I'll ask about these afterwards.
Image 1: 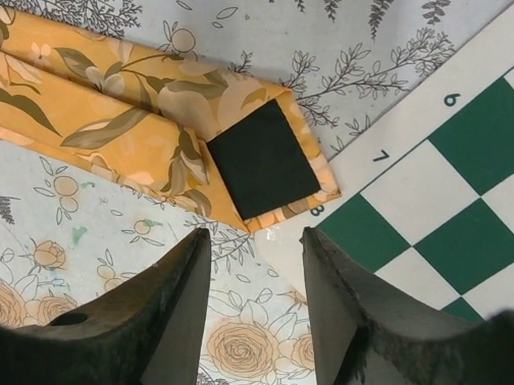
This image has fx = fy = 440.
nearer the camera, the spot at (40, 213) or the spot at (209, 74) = The spot at (209, 74)
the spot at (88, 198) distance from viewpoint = 0.22 m
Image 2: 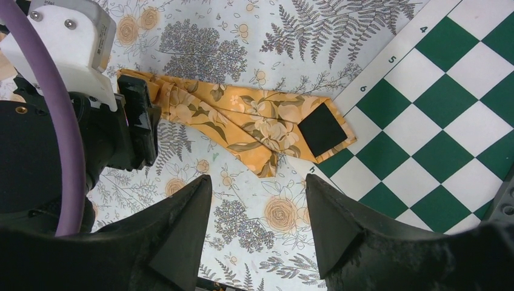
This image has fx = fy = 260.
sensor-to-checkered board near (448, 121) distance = 0.24 m
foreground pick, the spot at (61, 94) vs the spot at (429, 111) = The spot at (61, 94)
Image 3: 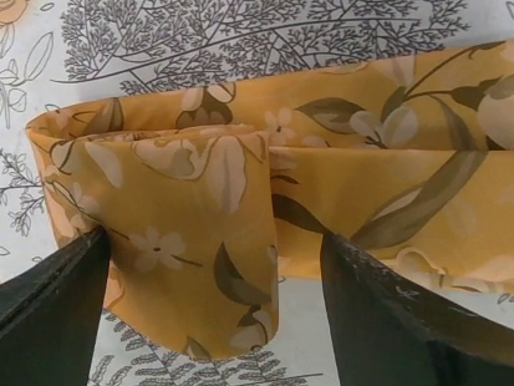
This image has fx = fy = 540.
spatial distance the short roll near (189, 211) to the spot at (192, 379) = 0.09 m
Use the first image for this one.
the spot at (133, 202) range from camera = 0.22 m
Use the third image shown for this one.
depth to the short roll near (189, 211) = 0.13 m
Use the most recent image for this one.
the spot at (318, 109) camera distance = 0.16 m
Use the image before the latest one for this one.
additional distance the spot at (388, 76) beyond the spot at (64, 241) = 0.22 m
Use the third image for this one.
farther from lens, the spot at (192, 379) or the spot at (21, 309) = The spot at (192, 379)
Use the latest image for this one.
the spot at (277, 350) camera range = 0.18 m
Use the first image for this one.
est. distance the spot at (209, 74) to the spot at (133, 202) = 0.08 m
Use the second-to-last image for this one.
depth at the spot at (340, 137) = 0.28 m
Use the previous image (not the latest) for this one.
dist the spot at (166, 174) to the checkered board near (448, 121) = 0.33 m
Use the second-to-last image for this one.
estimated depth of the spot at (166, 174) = 0.36 m
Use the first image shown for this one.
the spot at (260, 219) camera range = 0.21 m
